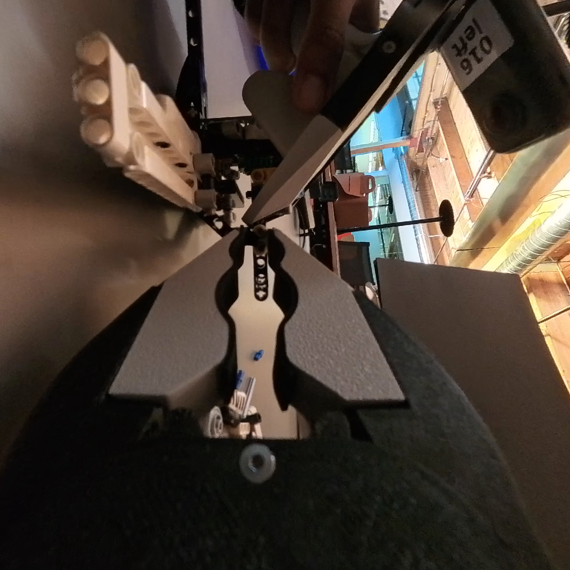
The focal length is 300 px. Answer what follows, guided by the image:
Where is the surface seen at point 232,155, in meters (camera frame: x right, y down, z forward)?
(-0.030, -0.074, 0.158)

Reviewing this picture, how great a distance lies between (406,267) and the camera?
0.555 m

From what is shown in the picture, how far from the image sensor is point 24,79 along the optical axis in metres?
0.077

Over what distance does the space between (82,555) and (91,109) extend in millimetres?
84

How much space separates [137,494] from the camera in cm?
4.8

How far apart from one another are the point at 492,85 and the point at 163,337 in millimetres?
212

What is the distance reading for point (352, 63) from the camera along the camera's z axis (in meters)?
0.144

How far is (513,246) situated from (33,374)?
493.1 cm

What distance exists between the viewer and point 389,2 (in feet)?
3.242

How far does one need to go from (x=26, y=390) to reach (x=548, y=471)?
0.615 metres

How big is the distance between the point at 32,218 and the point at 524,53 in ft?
0.742

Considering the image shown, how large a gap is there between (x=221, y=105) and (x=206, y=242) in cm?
12.9

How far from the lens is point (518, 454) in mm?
469

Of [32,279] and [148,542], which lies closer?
[148,542]

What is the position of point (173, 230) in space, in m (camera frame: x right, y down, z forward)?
(-0.062, -0.031, 0.157)

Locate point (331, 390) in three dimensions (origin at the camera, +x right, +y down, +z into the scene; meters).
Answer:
(0.009, 0.022, 0.069)

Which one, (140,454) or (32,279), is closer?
(140,454)

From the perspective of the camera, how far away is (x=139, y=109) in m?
0.076

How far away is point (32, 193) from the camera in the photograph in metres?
0.080

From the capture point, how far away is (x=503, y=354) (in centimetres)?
52.9

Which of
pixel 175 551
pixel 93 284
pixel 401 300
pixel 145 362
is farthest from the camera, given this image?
pixel 401 300

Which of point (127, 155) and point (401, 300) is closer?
point (127, 155)

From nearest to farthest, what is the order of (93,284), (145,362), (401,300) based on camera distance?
(145,362)
(93,284)
(401,300)
